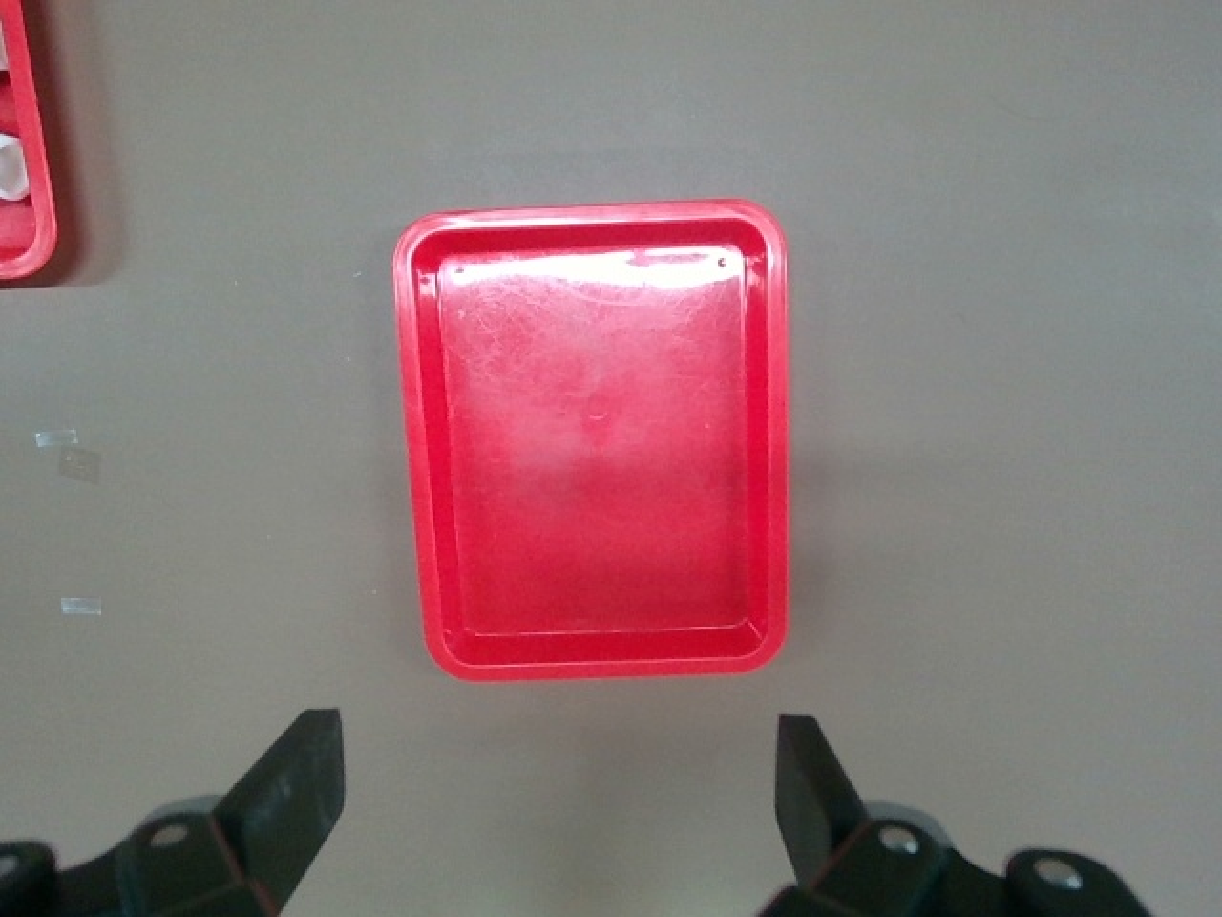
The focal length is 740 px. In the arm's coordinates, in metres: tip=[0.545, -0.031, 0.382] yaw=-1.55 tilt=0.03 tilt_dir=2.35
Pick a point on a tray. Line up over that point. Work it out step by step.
Tray: at (592, 438)
Where the gripper would land: (607, 472)
Gap right in the picture ≈ -0.010 m
Gap up in the picture ≈ 0.024 m
Picture right, in the arm's axes = (cos(yaw), sin(yaw)) = (cos(-1.55), sin(-1.55)) = (0.021, -1.000)
Picture up, in the arm's axes = (-sin(yaw), cos(yaw)) = (1.000, 0.021)
Move = gap right × picture right + gap up × picture up = -0.010 × (0.021, -1.000) + 0.024 × (1.000, 0.021) = (0.024, 0.011) m
Target = tip + move = (0.545, -0.031) + (0.024, 0.011) = (0.569, -0.020) m
Length of the move = √(0.024² + 0.011²) = 0.026 m
Already lined up (within 0.02 m)? 0.026 ≥ 0.02, so no
